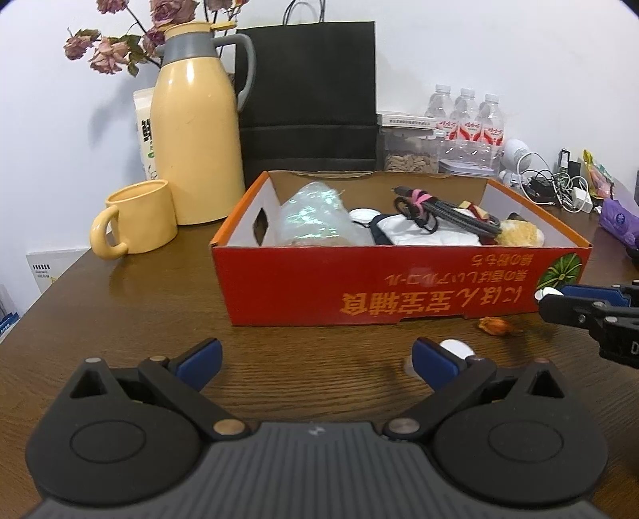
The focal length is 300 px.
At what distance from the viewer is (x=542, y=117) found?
539 millimetres

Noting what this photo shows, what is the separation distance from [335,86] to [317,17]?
0.211 metres

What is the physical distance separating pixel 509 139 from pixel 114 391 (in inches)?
32.35

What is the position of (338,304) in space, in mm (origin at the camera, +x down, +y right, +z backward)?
(27, 14, -212)

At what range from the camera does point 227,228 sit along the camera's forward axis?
0.708 ft

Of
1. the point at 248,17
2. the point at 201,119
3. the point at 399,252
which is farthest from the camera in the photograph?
the point at 248,17

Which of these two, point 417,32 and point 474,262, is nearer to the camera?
point 474,262

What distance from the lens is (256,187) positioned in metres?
0.316

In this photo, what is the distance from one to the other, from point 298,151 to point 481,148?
1.317ft

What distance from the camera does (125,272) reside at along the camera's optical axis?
30.6 centimetres

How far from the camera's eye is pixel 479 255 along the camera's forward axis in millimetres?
189

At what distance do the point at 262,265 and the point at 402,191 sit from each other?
0.167 meters

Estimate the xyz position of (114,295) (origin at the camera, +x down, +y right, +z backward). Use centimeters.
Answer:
(3.1, -21.8, -26.5)

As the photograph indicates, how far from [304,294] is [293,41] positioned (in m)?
0.468

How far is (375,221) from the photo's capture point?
32.9cm

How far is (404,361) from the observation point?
0.189 metres

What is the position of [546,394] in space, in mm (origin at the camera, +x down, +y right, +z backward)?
(41, 73, -68)

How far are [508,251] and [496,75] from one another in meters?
0.611

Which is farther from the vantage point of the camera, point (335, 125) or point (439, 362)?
point (335, 125)

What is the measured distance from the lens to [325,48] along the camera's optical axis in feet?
1.372

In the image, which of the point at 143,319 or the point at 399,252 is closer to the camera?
the point at 399,252

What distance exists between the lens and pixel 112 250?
0.309m

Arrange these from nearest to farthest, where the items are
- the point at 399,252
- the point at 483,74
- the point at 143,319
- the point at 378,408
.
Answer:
the point at 378,408
the point at 399,252
the point at 143,319
the point at 483,74
